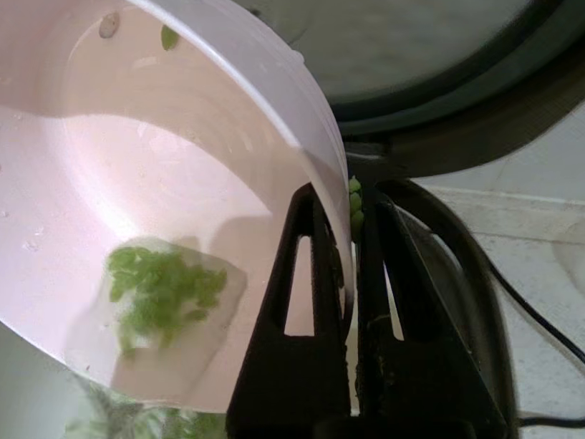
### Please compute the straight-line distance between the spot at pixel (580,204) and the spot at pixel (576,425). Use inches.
6.9

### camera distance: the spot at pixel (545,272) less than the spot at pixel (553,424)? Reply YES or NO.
NO.

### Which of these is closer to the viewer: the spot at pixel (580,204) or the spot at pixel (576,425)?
spot at pixel (576,425)

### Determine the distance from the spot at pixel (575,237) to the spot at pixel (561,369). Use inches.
4.8

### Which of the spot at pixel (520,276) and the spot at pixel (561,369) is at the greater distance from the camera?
spot at pixel (520,276)

